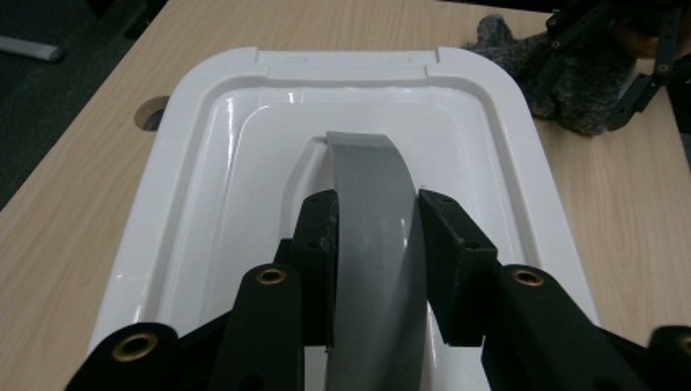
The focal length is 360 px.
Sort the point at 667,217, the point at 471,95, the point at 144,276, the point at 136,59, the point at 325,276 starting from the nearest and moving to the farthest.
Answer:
the point at 325,276, the point at 144,276, the point at 471,95, the point at 667,217, the point at 136,59

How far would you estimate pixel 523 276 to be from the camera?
0.070m

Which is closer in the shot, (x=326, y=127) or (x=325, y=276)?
(x=325, y=276)

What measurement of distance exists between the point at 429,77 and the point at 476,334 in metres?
0.129

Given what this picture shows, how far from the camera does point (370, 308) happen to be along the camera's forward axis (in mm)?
80

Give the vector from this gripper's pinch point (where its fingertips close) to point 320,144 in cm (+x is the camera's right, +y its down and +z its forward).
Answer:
(-2.1, -3.0, 4.2)

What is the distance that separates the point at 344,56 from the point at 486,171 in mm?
92

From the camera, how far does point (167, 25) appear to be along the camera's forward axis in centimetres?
44.5

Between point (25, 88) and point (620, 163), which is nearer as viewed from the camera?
point (620, 163)

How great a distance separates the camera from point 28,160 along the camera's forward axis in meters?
1.186

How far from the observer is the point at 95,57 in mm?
1434

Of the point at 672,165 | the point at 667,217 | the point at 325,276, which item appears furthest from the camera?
the point at 672,165

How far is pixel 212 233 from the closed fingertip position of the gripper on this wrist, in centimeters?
6.4

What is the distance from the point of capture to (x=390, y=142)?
0.118m

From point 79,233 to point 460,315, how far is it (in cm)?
34.4

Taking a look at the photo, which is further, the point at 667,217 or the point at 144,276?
the point at 667,217

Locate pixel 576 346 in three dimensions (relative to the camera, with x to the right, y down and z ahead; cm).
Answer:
(3.4, 2.2, 5.1)

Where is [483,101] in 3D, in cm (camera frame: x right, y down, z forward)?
(6.5, -4.4, 16.7)

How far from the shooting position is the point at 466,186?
0.137 m

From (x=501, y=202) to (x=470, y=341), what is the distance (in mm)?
73

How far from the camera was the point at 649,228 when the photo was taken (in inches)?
11.46

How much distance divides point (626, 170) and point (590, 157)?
1.22 inches

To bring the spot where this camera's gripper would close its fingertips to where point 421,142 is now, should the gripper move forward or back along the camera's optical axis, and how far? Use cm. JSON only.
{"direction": "forward", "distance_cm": 4.0}

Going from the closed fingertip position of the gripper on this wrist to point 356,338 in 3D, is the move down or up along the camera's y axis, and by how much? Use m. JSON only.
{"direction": "down", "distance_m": 0.024}

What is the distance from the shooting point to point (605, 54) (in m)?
0.329

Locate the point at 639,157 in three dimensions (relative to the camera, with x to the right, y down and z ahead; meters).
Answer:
(0.273, -0.036, 0.326)

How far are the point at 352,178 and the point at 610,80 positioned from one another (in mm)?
350
